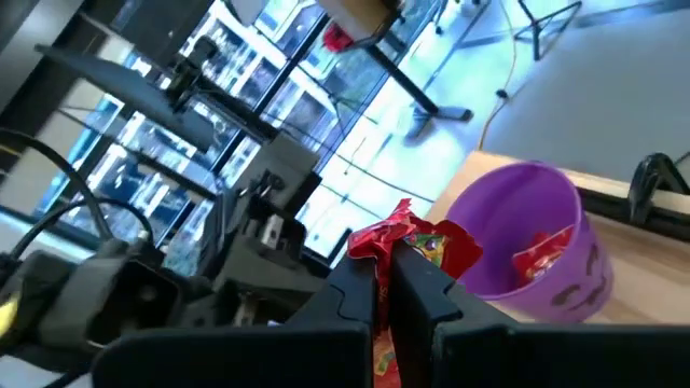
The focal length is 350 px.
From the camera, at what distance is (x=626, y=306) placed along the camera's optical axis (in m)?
0.320

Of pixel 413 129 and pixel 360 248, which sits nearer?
pixel 360 248

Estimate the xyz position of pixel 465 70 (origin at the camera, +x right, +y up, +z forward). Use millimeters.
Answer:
(804, 877, 2468)

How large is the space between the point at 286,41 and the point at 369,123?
1046 mm

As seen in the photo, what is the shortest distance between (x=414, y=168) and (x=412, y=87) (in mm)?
557

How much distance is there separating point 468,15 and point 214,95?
2.624 meters

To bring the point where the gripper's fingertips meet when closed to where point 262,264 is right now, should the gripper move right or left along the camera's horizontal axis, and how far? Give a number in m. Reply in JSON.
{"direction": "left", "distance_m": 0.061}

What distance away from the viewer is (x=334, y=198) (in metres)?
2.945

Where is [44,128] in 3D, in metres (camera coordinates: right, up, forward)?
(-2.260, 0.483, 2.547)

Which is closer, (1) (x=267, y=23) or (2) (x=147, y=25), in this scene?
(2) (x=147, y=25)

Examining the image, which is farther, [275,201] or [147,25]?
[147,25]

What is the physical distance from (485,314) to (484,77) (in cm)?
245.3

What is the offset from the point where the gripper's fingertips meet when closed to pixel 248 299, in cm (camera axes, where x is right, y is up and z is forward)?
(-7.3, -4.5, 10.2)

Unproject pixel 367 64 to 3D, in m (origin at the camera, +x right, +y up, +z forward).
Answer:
(0.148, 1.246, 3.340)

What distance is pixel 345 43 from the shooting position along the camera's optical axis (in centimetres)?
227.0

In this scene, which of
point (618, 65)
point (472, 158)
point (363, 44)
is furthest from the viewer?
point (363, 44)

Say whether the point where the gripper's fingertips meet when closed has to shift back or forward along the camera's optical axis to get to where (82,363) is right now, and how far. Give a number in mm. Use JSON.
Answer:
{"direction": "forward", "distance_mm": 97}

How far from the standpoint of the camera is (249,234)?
23.9cm

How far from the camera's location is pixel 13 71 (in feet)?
7.504

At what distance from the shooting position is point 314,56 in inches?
126.49

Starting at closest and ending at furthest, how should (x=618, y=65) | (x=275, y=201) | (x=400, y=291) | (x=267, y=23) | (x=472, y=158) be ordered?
(x=400, y=291) < (x=472, y=158) < (x=275, y=201) < (x=618, y=65) < (x=267, y=23)

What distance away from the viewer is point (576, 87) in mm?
1642

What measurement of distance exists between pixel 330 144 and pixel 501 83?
5.779 feet

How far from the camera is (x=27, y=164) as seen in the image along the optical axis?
263.7 centimetres

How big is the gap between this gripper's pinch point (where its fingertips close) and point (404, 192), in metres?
2.116

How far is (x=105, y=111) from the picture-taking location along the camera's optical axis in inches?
106.82

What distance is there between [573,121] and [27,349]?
184.1 centimetres
